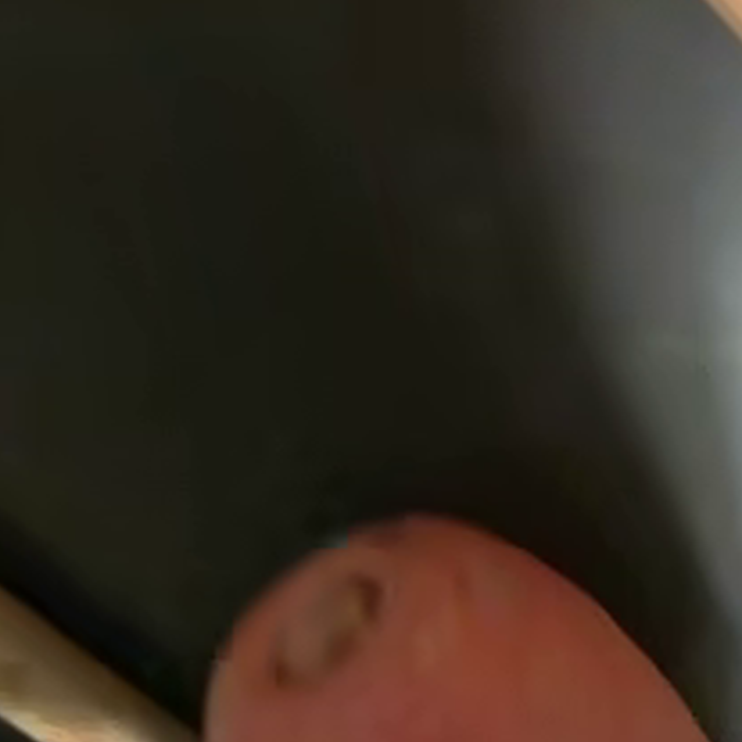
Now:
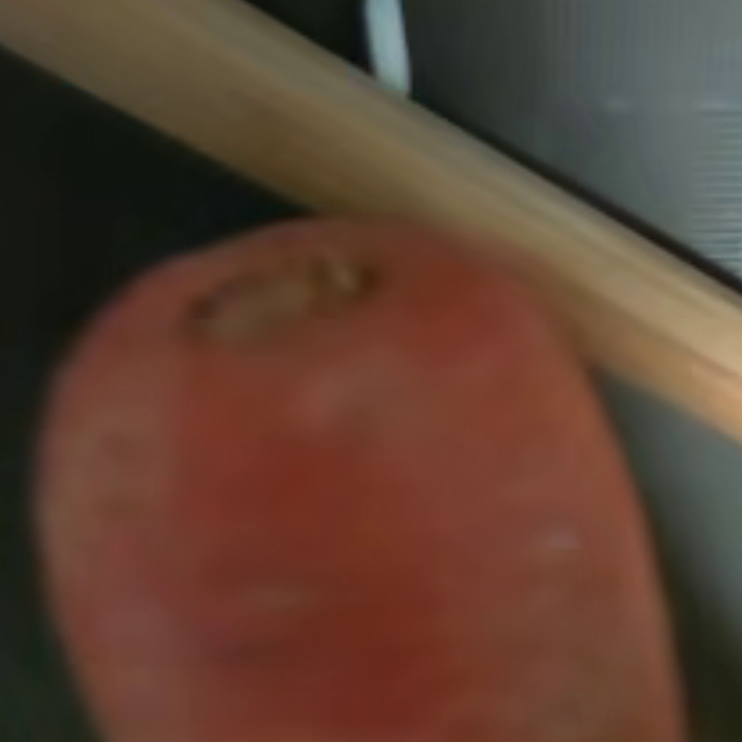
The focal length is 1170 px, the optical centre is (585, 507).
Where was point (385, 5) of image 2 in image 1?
out of view
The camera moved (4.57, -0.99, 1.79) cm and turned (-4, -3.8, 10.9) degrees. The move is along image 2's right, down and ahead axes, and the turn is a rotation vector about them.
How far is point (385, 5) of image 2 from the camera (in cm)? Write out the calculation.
Same point in image 1: out of view, so can't triangulate
Estimated depth ≈ 6.2 cm
